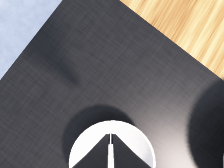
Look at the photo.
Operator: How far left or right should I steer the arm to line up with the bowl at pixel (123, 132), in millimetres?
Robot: Right by 19 mm.
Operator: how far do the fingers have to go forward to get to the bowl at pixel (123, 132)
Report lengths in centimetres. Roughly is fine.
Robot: 7 cm.
